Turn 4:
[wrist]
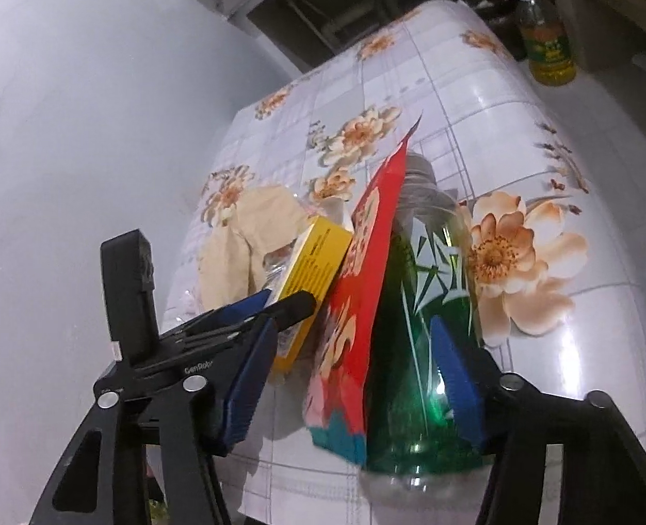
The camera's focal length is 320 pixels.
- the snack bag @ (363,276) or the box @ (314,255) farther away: box
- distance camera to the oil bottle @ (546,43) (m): 0.570
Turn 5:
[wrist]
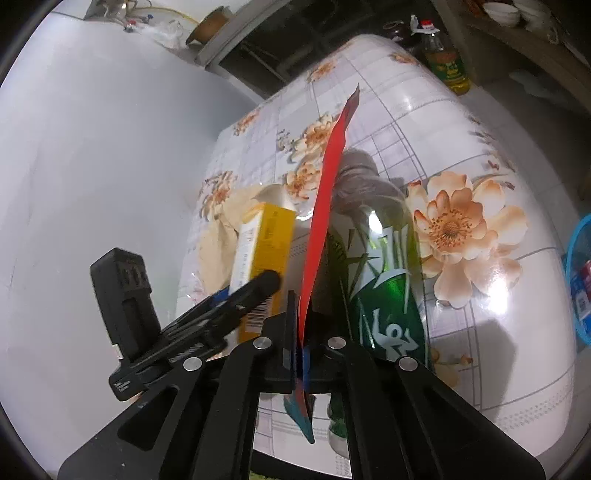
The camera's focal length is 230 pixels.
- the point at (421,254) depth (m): 0.157
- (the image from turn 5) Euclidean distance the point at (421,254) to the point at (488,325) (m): 0.077
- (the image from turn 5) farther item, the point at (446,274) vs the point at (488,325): point at (446,274)
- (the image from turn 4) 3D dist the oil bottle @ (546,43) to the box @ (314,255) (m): 0.950
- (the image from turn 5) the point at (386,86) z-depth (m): 0.252
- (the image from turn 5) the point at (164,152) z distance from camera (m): 0.535
